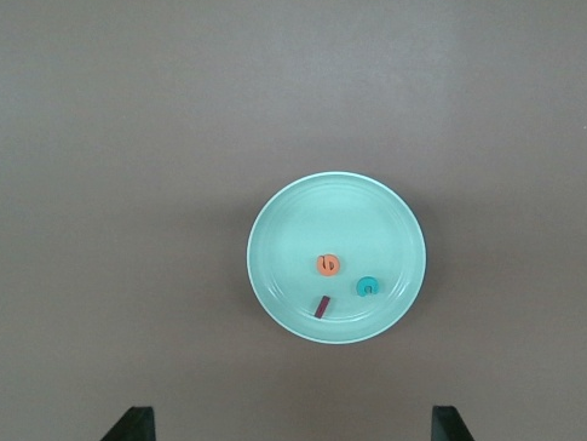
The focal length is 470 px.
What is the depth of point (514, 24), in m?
0.482
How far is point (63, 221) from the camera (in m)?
0.546
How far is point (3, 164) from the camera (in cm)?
53.4
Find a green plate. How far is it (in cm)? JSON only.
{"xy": [346, 216], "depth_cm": 52.7}
